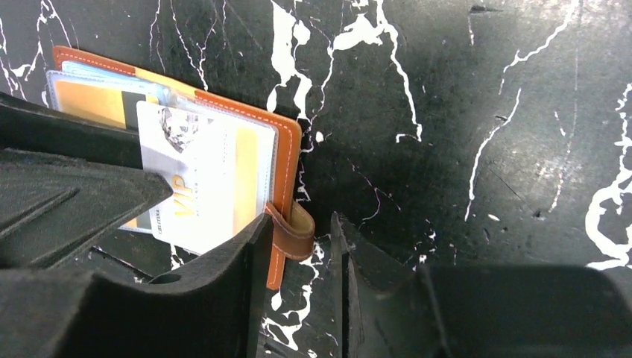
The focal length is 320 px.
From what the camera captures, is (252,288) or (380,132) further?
(380,132)

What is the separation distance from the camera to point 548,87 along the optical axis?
0.11 m

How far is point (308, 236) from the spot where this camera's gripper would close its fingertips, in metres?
0.01

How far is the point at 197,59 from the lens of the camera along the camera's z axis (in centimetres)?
15.4

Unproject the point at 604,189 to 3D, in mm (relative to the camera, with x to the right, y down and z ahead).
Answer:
(100, 3, 112)

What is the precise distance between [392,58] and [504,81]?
4.0 cm

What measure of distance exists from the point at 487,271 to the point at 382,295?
17 millimetres

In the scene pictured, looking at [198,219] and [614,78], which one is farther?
[198,219]

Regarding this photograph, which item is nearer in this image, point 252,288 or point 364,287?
point 364,287

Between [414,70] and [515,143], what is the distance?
0.148ft

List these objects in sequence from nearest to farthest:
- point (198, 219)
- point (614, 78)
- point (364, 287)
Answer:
point (364, 287) → point (614, 78) → point (198, 219)

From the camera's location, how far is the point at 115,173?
0.13 metres

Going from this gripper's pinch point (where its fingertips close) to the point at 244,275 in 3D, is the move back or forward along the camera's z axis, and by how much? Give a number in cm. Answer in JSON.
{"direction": "back", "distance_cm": 5.2}

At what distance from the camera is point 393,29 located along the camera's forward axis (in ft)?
0.39

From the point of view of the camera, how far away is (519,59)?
107mm

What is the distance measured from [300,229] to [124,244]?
159 millimetres

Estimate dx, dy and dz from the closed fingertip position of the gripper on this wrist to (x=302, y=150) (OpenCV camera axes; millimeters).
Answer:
(1, -33, 2)

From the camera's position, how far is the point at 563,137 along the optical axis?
0.11 meters

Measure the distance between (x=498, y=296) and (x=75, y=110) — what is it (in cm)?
21.7

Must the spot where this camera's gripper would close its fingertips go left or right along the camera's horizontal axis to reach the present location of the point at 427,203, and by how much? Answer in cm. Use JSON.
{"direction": "right", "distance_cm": 5.5}

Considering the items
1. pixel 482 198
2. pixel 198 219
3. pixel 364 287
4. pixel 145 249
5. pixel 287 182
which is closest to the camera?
pixel 364 287

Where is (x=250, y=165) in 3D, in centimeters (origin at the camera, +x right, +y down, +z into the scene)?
(-3.1, -0.8, 15.1)

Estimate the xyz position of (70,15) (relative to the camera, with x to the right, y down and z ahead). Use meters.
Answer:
(-0.134, -0.091, 0.174)

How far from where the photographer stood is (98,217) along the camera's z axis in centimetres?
13.7

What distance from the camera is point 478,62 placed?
0.11m

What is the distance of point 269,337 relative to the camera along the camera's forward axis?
21.6 cm

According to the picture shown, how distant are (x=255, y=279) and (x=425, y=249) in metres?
0.08
